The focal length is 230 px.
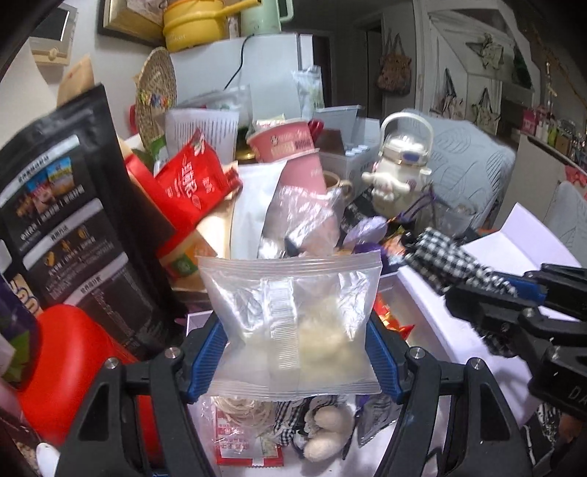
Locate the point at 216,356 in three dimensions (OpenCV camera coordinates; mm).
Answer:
(-32, 45, 83)

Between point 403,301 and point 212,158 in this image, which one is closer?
point 403,301

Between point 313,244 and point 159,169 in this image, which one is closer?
point 313,244

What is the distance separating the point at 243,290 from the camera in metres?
0.092

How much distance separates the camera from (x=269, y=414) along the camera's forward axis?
138 mm

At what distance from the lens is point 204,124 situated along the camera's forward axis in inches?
11.10

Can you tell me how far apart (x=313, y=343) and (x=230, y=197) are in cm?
22.0

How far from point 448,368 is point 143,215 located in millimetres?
214

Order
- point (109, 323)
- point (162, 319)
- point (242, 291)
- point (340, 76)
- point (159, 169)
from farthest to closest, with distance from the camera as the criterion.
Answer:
point (340, 76)
point (159, 169)
point (162, 319)
point (109, 323)
point (242, 291)

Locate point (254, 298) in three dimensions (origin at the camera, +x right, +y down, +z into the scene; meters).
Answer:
(-0.016, 0.021, 0.091)

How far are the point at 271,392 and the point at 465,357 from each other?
0.168 m

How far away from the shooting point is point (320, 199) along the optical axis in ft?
0.754

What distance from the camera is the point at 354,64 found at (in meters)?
2.244

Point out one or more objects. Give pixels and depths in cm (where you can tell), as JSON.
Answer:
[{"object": "red container", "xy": [73, 367]}, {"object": "black pouch", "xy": [70, 228]}, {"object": "open white box", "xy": [440, 323], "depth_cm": 16.4}, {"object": "clear zip bag", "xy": [294, 323]}]

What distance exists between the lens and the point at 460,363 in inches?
5.15

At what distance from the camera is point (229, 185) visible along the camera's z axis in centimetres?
25.0

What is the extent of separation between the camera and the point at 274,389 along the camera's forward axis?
8.1 centimetres

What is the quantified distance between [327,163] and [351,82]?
3.154 m
